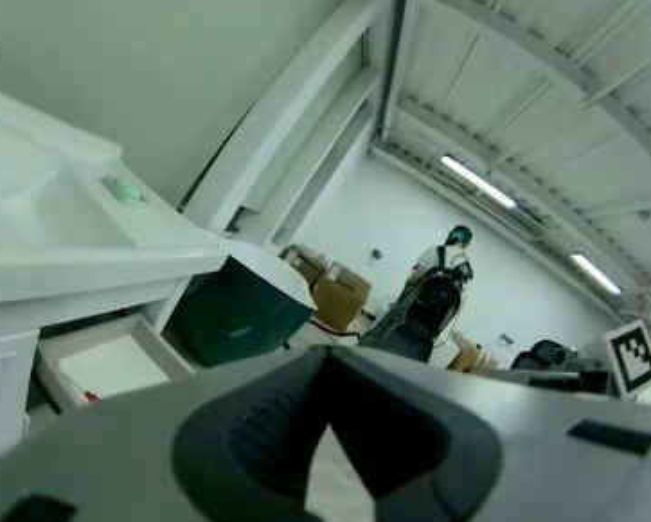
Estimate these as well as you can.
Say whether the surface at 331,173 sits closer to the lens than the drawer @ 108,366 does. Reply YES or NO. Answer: NO
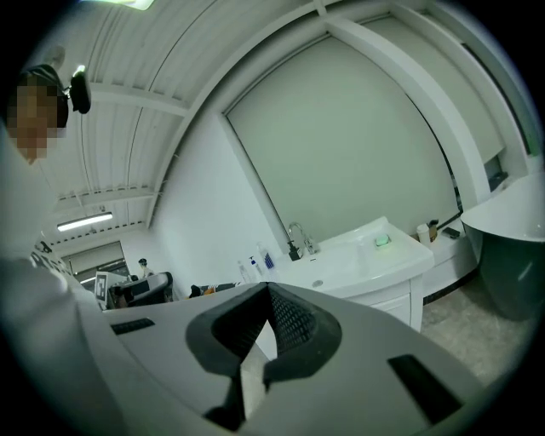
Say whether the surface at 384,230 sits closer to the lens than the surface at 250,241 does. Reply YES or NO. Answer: YES
